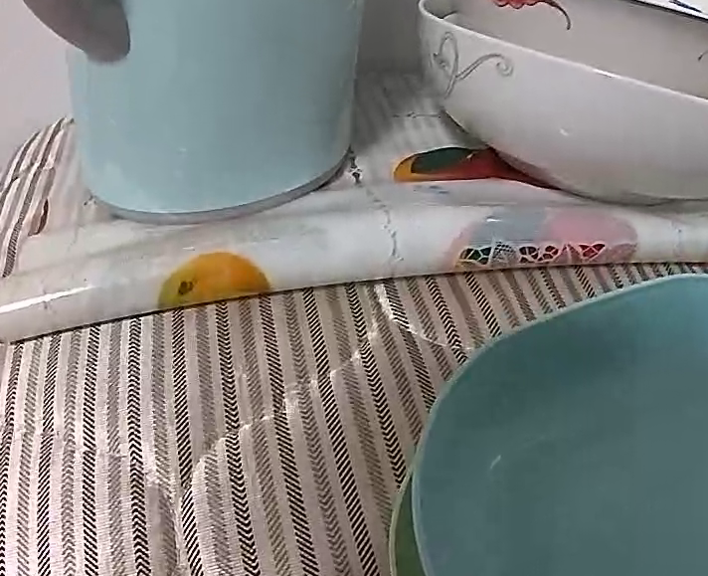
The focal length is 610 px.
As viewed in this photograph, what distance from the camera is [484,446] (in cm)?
13.4

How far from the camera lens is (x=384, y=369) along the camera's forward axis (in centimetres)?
20.0

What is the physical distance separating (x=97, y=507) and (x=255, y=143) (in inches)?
5.59

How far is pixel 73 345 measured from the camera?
20.5 cm

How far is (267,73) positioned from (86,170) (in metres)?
0.10

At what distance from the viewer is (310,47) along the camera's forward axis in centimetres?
22.5

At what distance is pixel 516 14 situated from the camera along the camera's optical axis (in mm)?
224

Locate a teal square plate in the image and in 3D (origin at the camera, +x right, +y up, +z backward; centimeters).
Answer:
(681, 516), at (8.5, -5.8, -13.5)

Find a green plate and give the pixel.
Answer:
(409, 546)

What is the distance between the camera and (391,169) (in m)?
0.29

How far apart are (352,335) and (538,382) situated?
0.272ft

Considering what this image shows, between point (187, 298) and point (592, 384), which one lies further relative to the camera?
point (187, 298)

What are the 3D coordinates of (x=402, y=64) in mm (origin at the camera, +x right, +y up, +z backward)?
(24, 144, -374)

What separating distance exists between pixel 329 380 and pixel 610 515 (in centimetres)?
9.8

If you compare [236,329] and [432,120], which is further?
[432,120]

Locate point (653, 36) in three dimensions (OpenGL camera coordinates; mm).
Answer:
(102, 101, -196)

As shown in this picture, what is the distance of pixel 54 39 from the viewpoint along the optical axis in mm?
304

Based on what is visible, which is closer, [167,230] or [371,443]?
[371,443]

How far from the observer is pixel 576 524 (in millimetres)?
132
